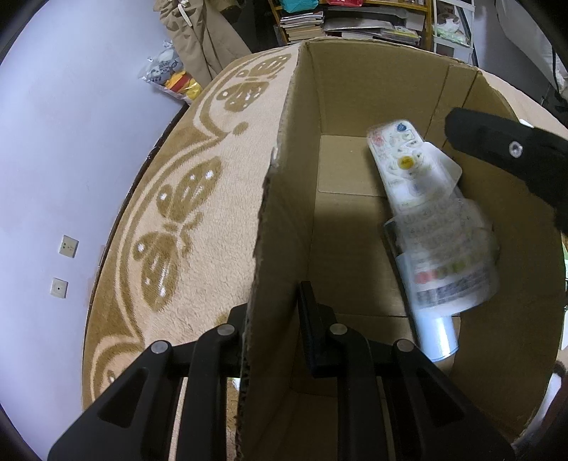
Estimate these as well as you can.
distance camera to the spot at (206, 168) = 10.1in
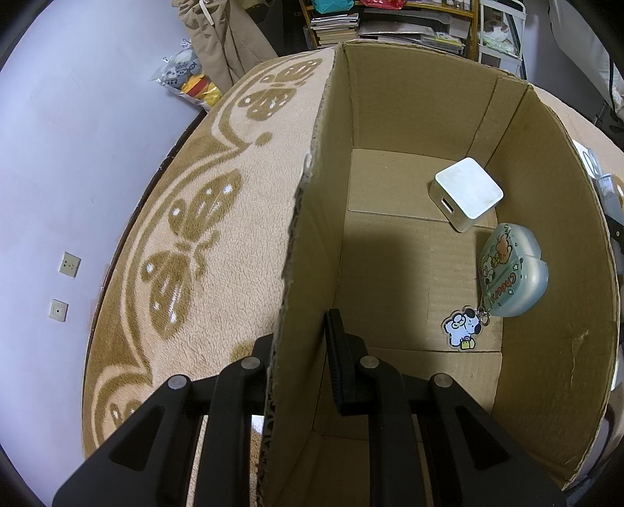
distance camera to the spot at (330, 140) = 3.9in
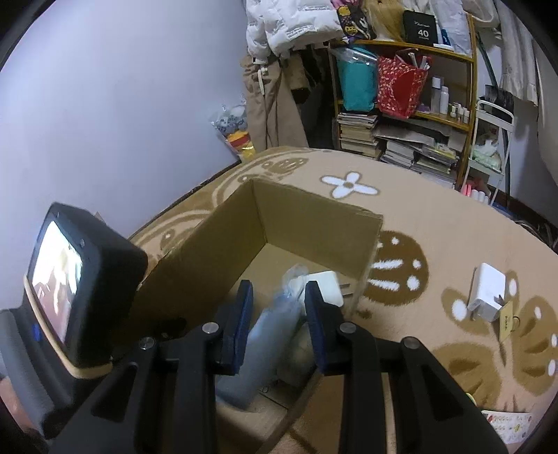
distance camera to the spot at (365, 112) = 33.9in
